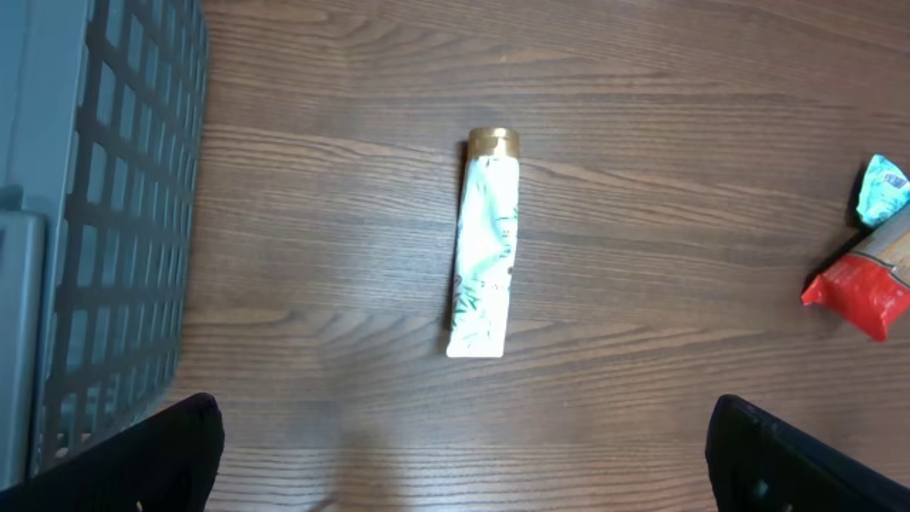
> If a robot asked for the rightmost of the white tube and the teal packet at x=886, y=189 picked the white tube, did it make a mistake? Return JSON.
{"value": "yes"}
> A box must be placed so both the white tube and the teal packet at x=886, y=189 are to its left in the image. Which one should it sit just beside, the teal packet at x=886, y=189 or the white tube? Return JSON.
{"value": "the teal packet"}
